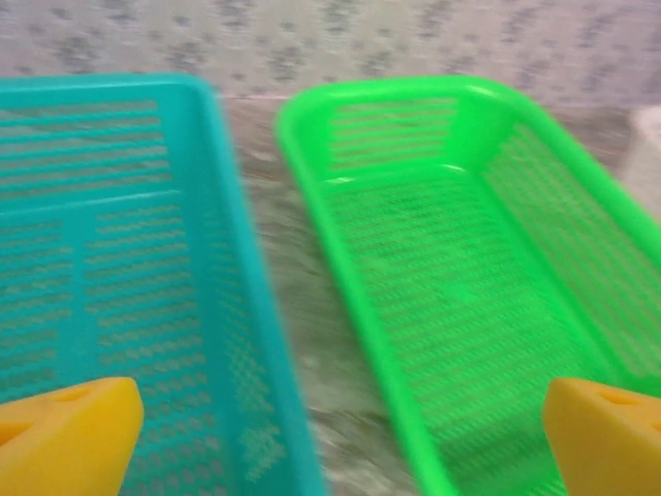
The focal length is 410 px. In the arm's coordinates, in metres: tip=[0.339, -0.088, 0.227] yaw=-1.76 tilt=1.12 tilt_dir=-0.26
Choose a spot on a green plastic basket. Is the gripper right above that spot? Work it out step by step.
Green plastic basket: at (497, 266)
Spot straight below the gripper: (306, 478)
Error right in the picture ≈ 0.181 m
Error up in the picture ≈ 0.201 m
Picture right, in the arm's axes = (cos(yaw), sin(yaw)) = (cos(-1.76), sin(-1.76)) = (-0.188, -0.982)
Picture up, in the arm's axes = (-sin(yaw), cos(yaw)) = (0.982, -0.188)
Move = error right · picture right + error up · picture up = 0.181 · (-0.188, -0.982) + 0.201 · (0.982, -0.188) = (0.163, -0.216) m
New position = tip + move = (0.339, -0.088) + (0.163, -0.216) = (0.502, -0.304) m
Length of the move = √(0.163² + (-0.216)²) = 0.271 m
Lined up (within 0.02 m)? 0.271 ≥ 0.02, so no
